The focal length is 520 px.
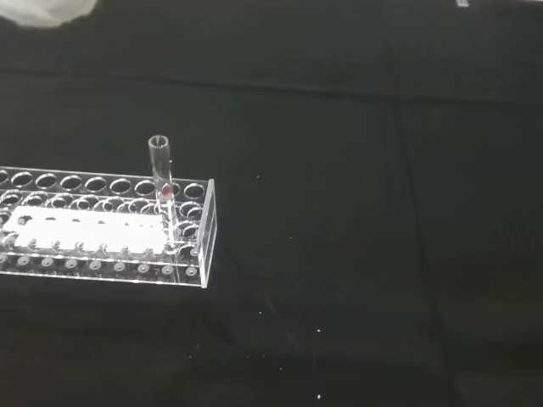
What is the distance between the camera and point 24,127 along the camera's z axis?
0.661 m

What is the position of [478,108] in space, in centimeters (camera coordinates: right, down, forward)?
(28.7, -13.4, 73.3)

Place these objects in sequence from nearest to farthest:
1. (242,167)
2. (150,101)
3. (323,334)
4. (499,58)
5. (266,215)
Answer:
1. (323,334)
2. (266,215)
3. (242,167)
4. (150,101)
5. (499,58)

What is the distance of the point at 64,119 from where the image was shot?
67.5cm

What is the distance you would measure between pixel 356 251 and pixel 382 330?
9.4 centimetres

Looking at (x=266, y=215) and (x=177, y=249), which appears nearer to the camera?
(x=177, y=249)

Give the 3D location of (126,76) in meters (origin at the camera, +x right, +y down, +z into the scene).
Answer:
(-0.211, -0.184, 0.748)

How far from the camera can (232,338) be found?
1.549 feet

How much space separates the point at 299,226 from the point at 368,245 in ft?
0.251

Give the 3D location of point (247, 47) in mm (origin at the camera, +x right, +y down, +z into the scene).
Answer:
(-42, -247, 817)

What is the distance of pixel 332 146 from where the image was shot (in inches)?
26.15

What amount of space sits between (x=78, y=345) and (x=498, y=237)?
1.443 feet

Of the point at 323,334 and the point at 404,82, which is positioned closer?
the point at 323,334

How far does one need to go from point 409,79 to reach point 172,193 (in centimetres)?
45.5

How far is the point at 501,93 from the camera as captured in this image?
0.760 metres

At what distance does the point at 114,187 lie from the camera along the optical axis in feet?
1.663

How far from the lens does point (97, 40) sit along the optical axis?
2.662 ft

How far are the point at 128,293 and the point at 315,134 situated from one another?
1.043 ft

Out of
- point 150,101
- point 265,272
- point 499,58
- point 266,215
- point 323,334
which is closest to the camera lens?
point 323,334

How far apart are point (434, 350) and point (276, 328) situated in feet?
0.475

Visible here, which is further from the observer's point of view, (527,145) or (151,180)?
(527,145)

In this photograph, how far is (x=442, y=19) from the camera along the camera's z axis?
0.910m

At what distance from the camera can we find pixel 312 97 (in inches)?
28.92
